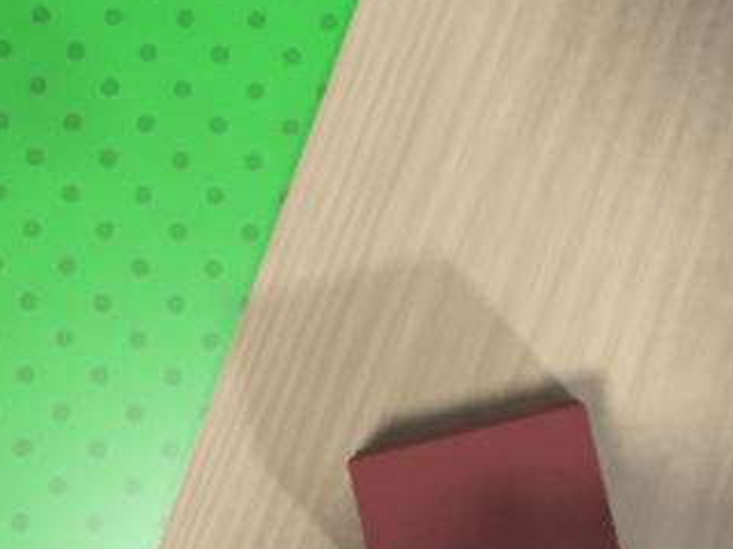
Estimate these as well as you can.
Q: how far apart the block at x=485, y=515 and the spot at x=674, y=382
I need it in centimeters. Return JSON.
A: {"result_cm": 4.5}
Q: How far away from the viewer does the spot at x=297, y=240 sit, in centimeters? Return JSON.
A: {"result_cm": 22.4}
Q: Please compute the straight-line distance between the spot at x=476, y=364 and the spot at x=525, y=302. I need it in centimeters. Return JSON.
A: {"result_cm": 1.4}
